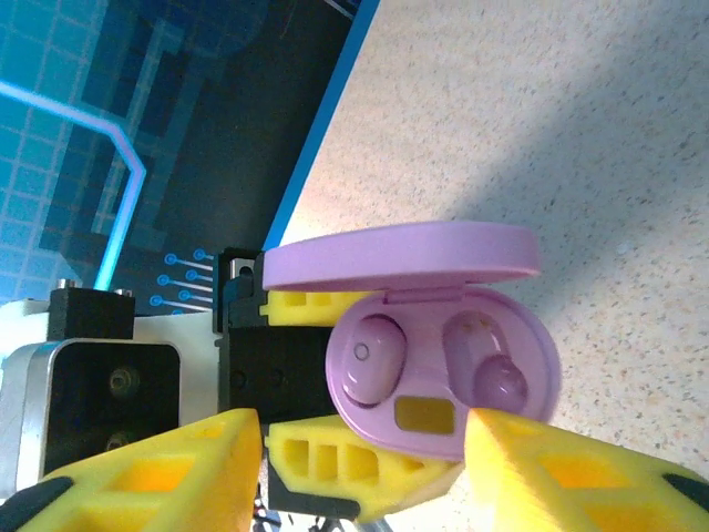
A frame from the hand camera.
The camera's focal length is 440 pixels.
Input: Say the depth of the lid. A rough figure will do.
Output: ~7 cm
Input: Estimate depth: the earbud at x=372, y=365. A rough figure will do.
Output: ~11 cm
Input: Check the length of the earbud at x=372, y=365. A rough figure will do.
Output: ~2 cm
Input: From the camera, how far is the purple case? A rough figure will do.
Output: ~10 cm
